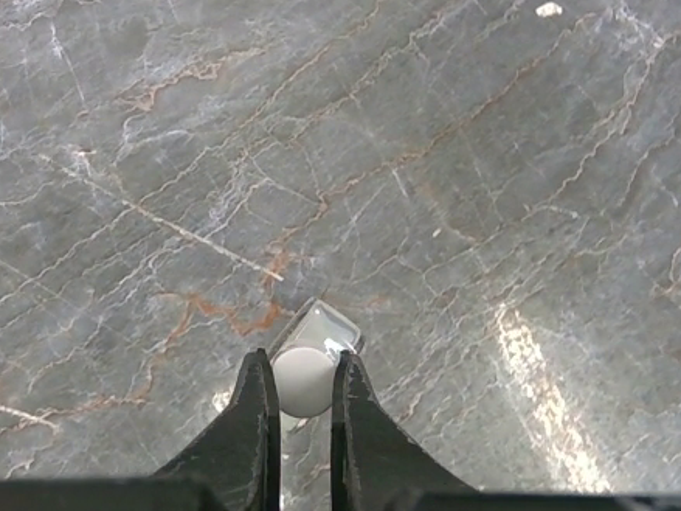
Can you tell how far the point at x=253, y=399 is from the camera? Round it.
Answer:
11cm
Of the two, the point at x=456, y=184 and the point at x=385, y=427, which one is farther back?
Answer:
the point at x=456, y=184
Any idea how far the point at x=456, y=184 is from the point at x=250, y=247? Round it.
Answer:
7cm
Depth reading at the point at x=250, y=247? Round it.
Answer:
20cm
